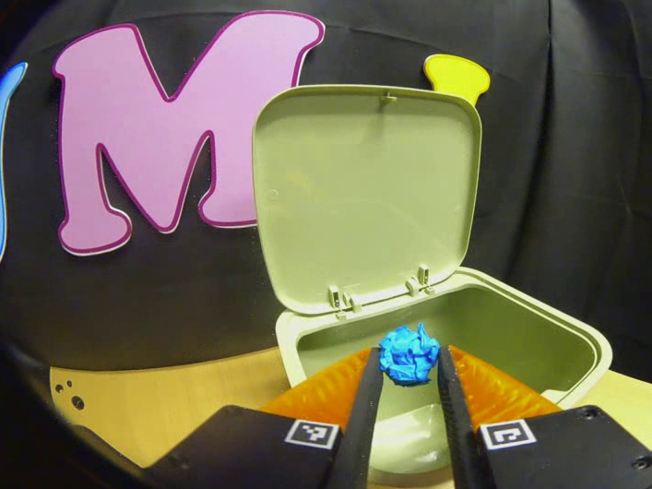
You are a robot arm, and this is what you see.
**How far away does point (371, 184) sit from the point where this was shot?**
21.8 centimeters

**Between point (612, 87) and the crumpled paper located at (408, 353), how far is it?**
82.8 centimeters

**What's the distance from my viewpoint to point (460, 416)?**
7.5 centimeters

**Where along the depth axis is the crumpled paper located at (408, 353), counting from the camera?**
13.9 centimeters

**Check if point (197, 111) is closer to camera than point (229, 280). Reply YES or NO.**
YES

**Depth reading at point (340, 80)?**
32.3 centimeters

